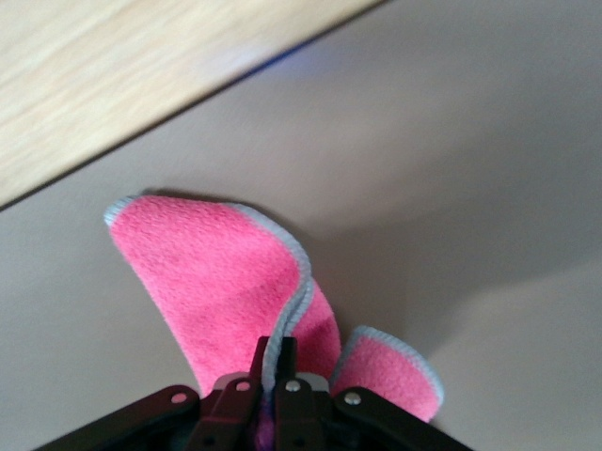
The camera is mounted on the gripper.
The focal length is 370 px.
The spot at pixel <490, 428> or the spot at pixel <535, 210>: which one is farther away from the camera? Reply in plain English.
The spot at pixel <490, 428> is further away.
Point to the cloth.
<211, 282>
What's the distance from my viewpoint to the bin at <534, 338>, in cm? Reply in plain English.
The camera can't see the bin from here.
